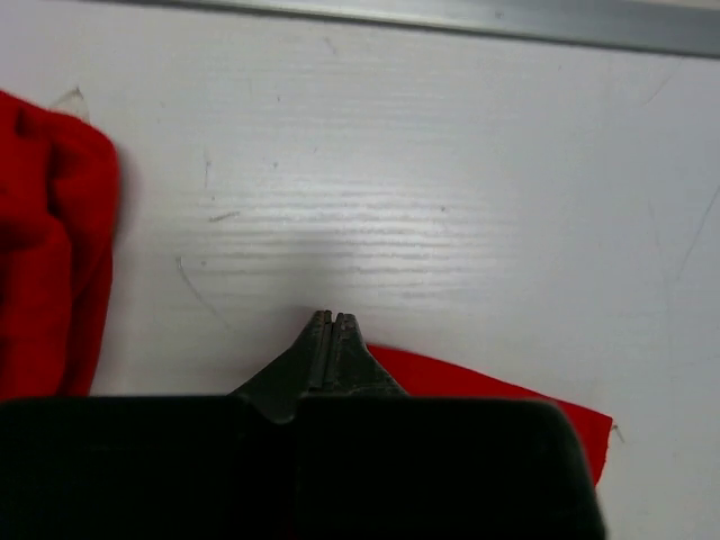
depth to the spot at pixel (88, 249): 15.3 cm
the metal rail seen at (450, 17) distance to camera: 18.4 cm
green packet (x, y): no green packet in view
